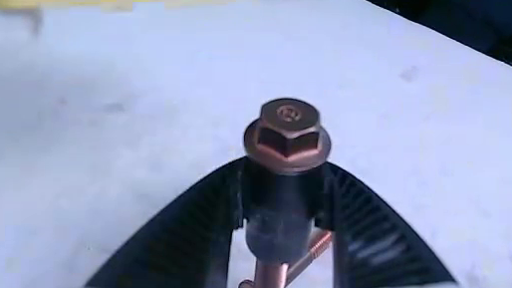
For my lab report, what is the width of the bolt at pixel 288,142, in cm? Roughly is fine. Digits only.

2

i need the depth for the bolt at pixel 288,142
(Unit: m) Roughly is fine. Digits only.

0.11

